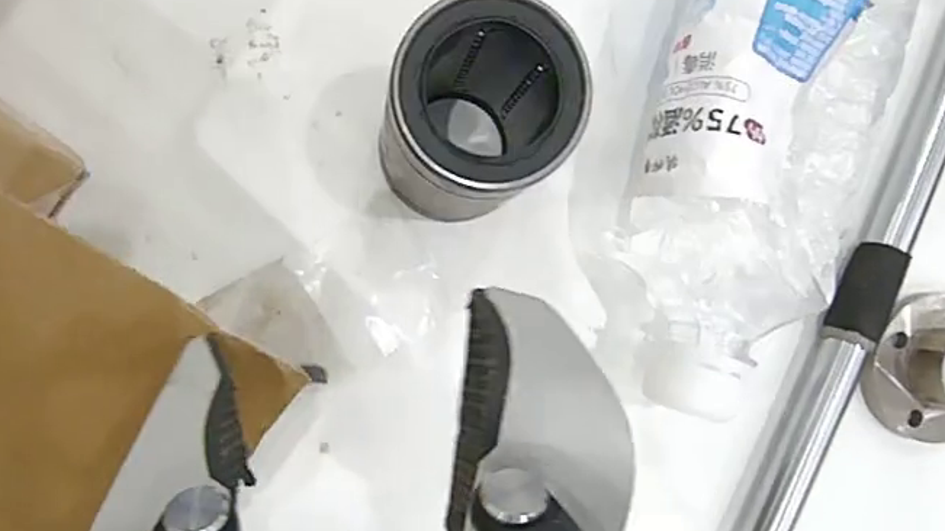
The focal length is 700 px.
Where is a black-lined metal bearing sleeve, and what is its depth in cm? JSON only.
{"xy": [484, 99], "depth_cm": 23.1}
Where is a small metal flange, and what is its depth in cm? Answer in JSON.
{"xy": [937, 376], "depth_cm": 24.1}
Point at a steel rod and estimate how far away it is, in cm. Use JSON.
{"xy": [864, 269], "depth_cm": 24.6}
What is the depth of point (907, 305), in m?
0.258
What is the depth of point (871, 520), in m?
0.264
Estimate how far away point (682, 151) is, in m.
0.206
